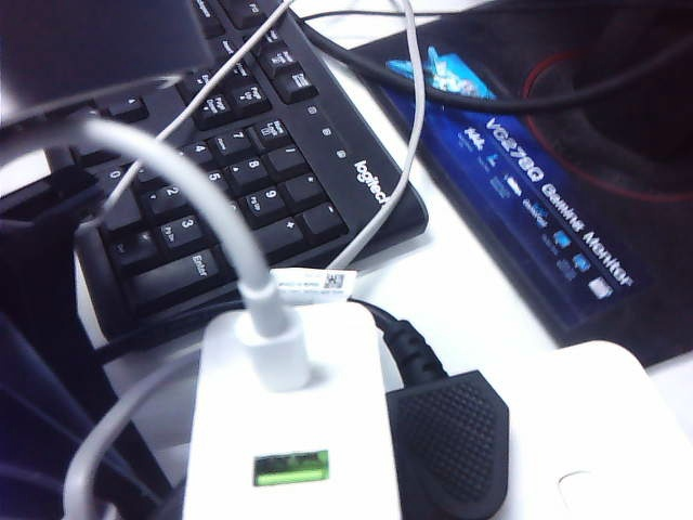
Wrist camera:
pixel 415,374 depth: 0.14 metres.
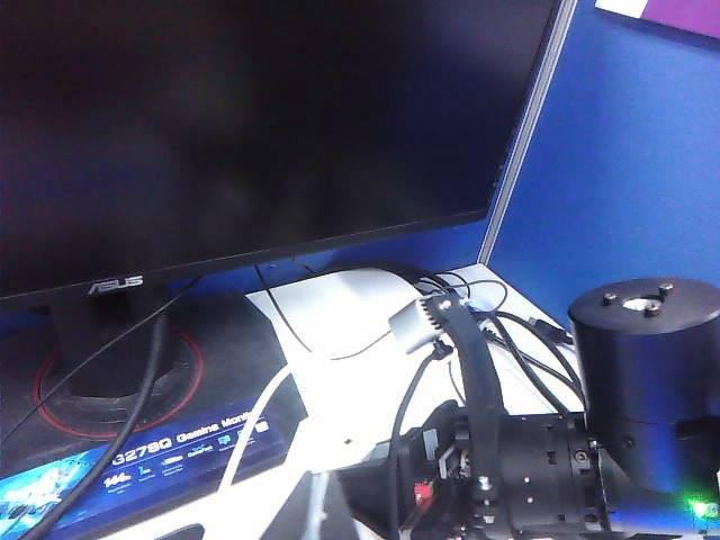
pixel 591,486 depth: 0.23 metres.
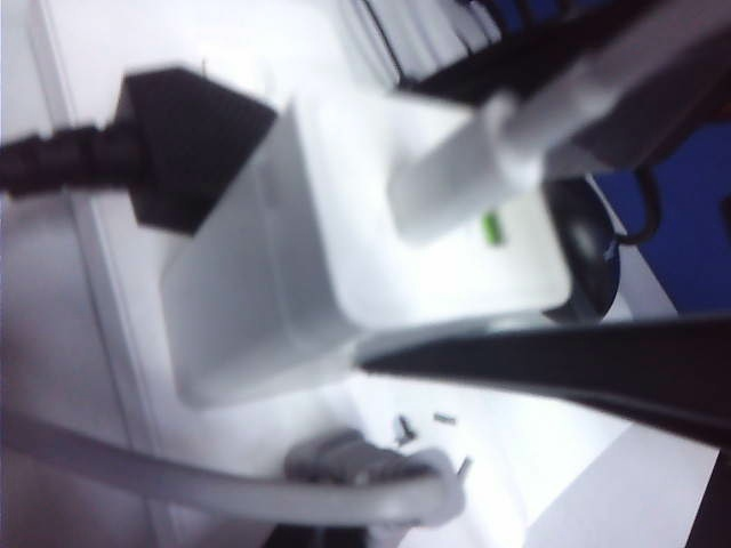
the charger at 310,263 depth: 0.06 metres.
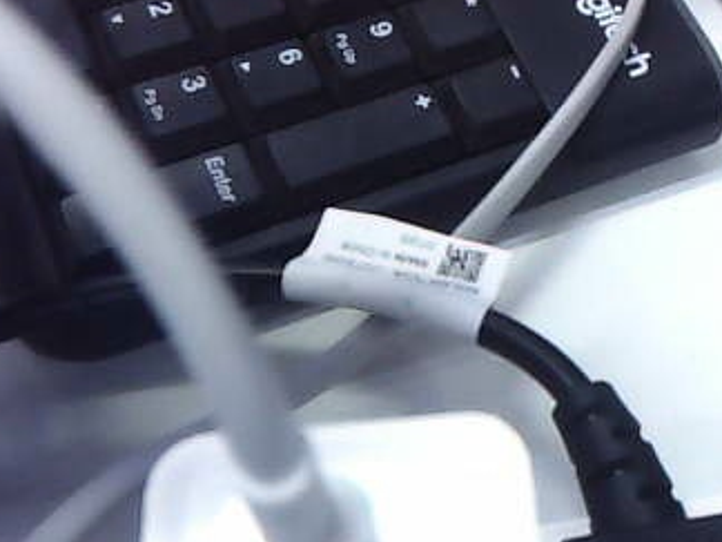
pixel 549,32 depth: 0.21 metres.
